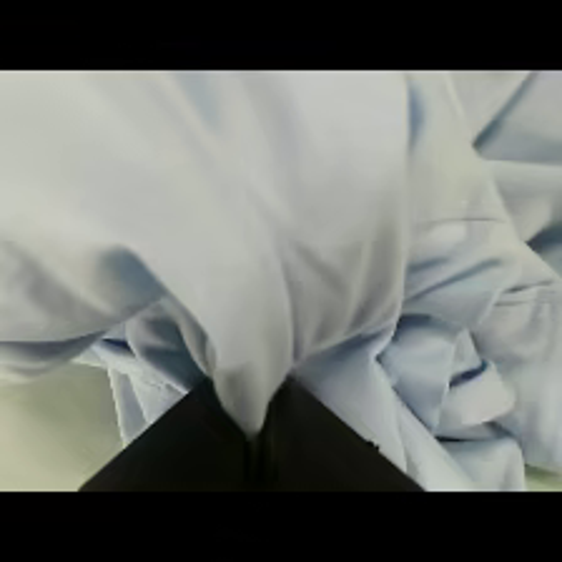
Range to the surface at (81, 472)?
21.2cm
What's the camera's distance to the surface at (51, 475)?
21.3cm
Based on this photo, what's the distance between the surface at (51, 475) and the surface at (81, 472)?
1.1cm
